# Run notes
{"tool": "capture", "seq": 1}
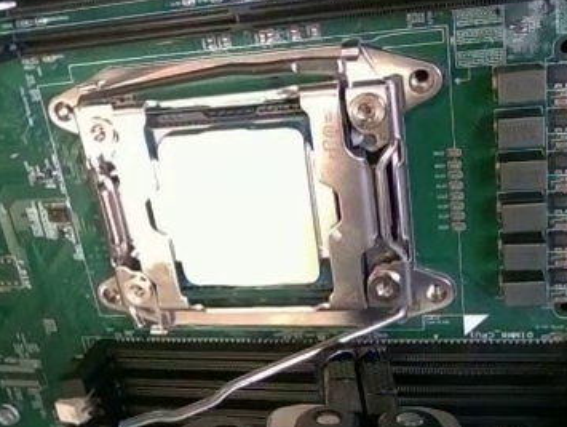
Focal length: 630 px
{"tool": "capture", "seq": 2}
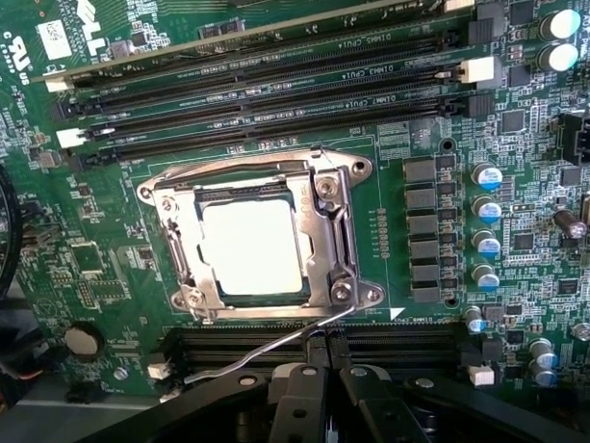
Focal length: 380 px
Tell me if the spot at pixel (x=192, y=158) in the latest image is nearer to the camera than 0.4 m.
yes

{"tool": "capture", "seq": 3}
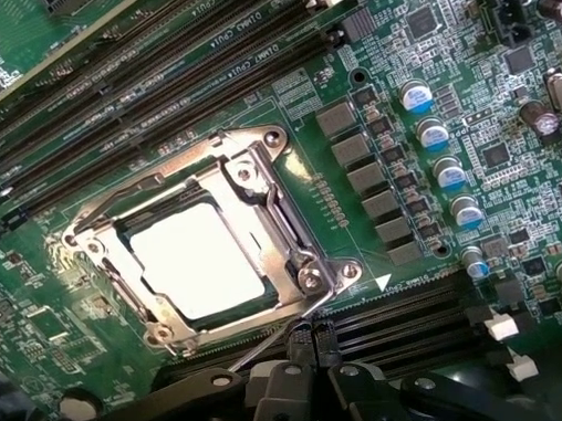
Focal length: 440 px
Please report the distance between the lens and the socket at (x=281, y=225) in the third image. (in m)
roughly 0.149 m

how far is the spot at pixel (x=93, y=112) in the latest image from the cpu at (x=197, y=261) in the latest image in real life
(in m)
roughly 0.062 m

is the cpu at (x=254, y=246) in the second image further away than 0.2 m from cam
no

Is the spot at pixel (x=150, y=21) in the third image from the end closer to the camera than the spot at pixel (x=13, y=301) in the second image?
yes

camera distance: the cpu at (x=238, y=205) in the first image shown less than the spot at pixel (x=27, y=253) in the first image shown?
yes

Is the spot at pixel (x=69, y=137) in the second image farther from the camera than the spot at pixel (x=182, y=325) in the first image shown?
no

